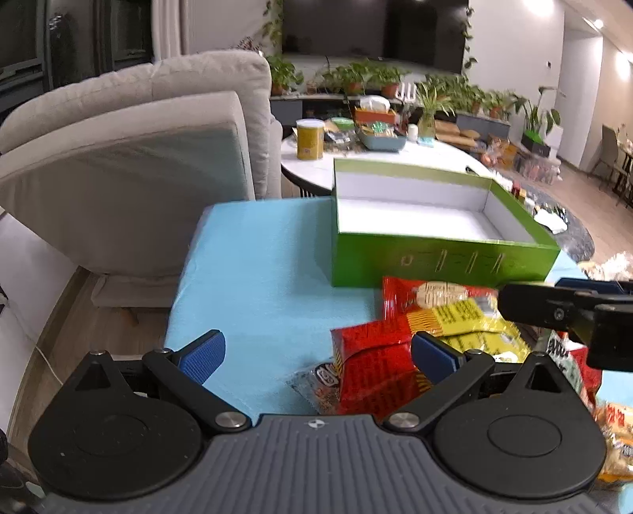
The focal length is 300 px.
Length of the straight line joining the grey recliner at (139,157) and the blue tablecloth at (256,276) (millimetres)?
252 mm
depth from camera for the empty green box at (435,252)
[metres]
0.281 m
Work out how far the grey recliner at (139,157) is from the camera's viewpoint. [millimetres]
349 mm
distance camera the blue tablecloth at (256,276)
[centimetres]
32.1 cm
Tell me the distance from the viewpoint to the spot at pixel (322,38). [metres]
1.863 m
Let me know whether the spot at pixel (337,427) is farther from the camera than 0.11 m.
Nope
